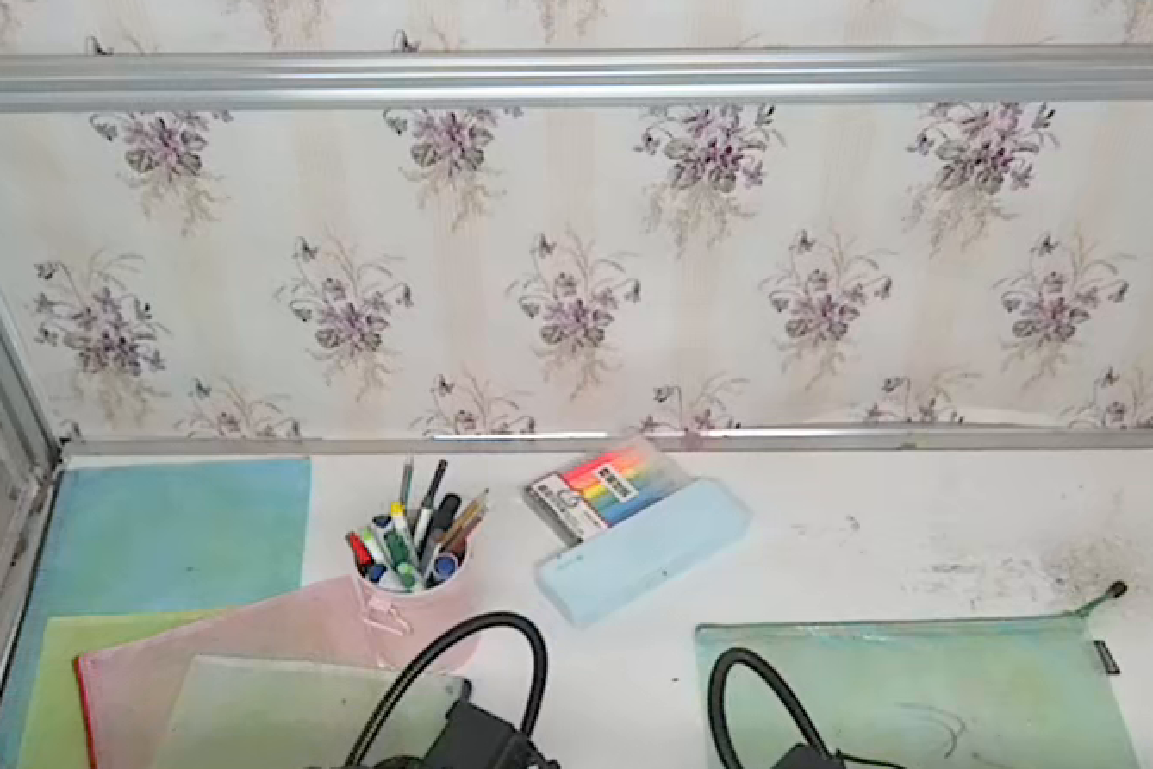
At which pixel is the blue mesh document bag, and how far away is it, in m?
(118, 540), 1.160 m
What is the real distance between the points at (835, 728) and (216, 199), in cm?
69.2
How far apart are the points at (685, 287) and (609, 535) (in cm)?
24.2
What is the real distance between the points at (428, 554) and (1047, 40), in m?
0.633
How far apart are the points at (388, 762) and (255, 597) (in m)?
0.386
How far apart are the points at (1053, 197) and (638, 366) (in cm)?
39.9
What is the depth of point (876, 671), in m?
1.069
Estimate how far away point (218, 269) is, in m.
1.127
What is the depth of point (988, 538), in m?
1.170
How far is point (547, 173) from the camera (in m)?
1.077
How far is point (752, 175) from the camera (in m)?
1.083
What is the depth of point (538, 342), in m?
1.197
